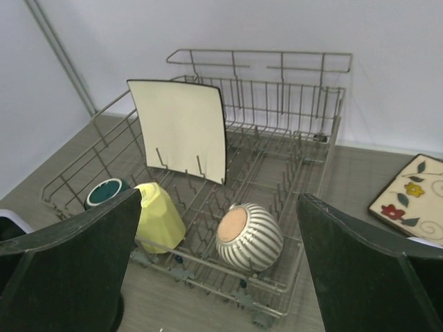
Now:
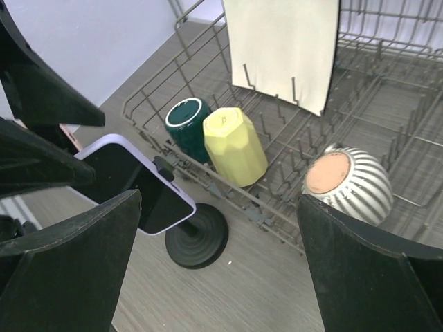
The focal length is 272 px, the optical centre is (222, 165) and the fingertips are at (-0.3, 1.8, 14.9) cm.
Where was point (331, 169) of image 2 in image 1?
[235, 221]
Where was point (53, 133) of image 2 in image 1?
out of view
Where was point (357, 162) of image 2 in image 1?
[251, 212]
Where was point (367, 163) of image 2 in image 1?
[259, 212]
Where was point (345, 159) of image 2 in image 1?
[243, 211]
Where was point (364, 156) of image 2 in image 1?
[256, 207]
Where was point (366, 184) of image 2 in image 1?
[260, 227]
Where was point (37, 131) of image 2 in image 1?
out of view
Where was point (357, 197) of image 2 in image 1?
[256, 238]
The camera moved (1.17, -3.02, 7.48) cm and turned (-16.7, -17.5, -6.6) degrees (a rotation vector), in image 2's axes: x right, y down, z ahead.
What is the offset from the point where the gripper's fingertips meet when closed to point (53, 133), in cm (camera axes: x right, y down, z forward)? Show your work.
Same point in image 1: out of view, so can't triangulate
Estimated depth ≈ 27.1 cm
Right of the camera ≈ -17.0 cm
Down from the camera ≈ -3.3 cm
From the fingertips = (right, down, depth) - fingertips = (-17.0, -3.3, 27.1) - (-0.3, 1.8, 14.9) = (-16.7, -5.1, 12.2) cm
Would closing now pinch that exact spot? no
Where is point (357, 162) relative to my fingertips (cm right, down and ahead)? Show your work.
Same point in image 1: (251, 212)
Lens distortion: small
With the camera's turn undone = (251, 212) rotated by (16.7, 17.5, 6.6) degrees = (339, 141)
Shift in y = 141 - 162 = -21 px
Pixels from centre = 141 - 165 = -24 px
Depth = (focal length · move down - pixels from centre · move ahead) / shift = (272 · (-3.02) - (-24) · 7.48) / (-21) = (-821.44 - (-179.52)) / (-21) = -641.92 / (-21) = 30.6 cm
Right of the camera ≈ 15.4 cm
Down from the camera ≈ -0.4 cm
From the fingertips = (right, down, depth) - fingertips = (15.4, -0.4, 30.6) - (-0.3, 1.8, 14.9) = (15.7, -2.2, 15.7) cm
Would closing now pinch that exact spot? no
